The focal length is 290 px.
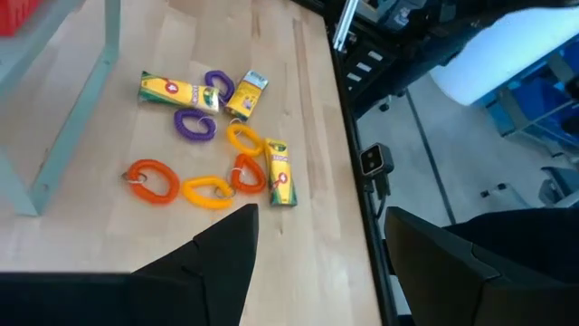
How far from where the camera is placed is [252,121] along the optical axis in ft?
1.419

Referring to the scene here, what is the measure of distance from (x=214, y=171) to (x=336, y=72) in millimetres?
384

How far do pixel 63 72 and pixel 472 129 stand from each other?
3391mm

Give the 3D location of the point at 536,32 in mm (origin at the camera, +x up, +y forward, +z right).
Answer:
(1103, 2390, 2017)

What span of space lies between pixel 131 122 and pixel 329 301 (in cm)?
31.6

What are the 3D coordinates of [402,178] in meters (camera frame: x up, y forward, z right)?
(-0.084, 1.927, 0.725)

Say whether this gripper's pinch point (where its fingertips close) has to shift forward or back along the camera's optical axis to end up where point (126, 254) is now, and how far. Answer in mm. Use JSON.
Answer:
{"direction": "forward", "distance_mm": 161}

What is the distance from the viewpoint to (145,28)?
413 millimetres

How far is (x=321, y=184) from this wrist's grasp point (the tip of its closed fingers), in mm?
335

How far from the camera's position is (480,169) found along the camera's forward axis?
2.593m

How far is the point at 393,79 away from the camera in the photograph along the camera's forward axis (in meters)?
0.898

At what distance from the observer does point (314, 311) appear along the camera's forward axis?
34.0 centimetres

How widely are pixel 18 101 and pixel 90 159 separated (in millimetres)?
86

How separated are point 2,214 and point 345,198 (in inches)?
15.23

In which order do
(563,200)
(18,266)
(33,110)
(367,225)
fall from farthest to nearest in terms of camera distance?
(563,200)
(367,225)
(33,110)
(18,266)

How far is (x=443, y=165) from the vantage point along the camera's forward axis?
2.294m

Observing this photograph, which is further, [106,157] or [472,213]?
[472,213]

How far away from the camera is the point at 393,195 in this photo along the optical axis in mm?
1803

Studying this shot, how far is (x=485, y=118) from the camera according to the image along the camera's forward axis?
330.8cm

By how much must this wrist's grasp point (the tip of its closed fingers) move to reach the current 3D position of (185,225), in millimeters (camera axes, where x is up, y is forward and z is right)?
(-44, 201, -124)

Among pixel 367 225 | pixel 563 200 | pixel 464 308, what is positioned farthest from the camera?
pixel 563 200

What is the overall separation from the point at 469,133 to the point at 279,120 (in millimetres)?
3013

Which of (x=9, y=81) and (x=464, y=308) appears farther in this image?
(x=9, y=81)

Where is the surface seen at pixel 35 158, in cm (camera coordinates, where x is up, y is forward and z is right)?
(0.8, 27.0, -24.0)

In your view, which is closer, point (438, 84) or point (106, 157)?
point (106, 157)

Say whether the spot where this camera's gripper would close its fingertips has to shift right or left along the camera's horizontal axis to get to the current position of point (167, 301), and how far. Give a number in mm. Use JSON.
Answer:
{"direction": "left", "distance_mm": 30}

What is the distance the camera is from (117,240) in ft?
0.894
